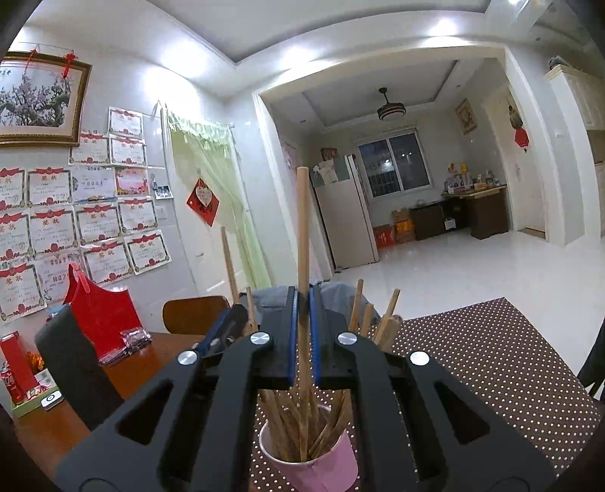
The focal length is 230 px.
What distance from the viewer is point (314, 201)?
353.5 centimetres

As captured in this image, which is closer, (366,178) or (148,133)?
(148,133)

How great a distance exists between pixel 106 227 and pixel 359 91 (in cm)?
344.9

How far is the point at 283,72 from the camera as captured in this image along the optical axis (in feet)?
6.502

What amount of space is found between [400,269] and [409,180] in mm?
2114

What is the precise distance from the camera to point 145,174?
3.716 ft

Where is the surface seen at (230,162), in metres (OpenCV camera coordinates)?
(-0.672, -0.681, 2.101)

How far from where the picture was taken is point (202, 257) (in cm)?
161.0

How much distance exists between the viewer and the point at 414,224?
3.902 m

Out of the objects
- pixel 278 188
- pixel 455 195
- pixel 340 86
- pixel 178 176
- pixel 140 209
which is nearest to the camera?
pixel 140 209

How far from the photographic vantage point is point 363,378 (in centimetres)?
6.6

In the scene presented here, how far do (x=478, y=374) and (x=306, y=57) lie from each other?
2498mm

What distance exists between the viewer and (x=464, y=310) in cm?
41.2

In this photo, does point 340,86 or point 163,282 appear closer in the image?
point 163,282

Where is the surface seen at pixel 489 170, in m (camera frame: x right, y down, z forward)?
(3.038, -1.010, 2.746)

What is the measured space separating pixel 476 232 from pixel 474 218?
209mm

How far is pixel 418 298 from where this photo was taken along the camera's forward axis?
1.915 metres
